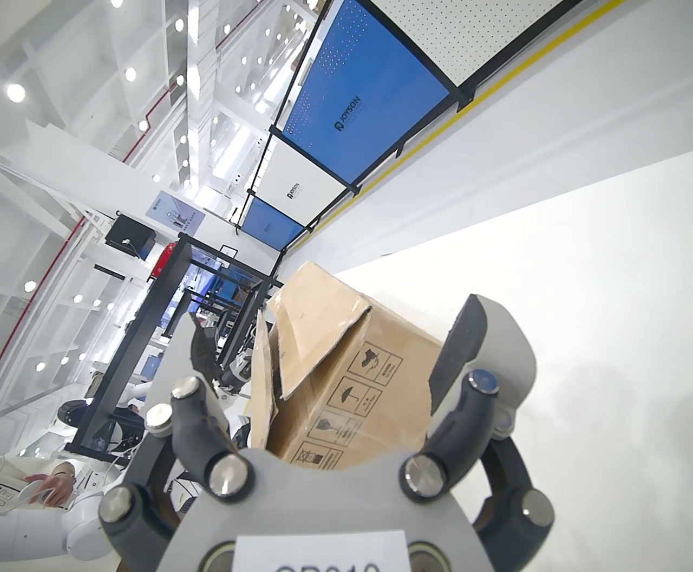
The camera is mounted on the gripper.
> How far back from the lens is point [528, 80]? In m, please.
1.369 m
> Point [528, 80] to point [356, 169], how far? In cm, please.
189.2 cm
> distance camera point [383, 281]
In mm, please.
549 mm
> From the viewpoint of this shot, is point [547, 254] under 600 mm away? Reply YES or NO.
YES
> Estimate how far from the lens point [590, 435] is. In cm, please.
18.8 cm
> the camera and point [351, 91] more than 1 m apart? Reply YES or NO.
YES
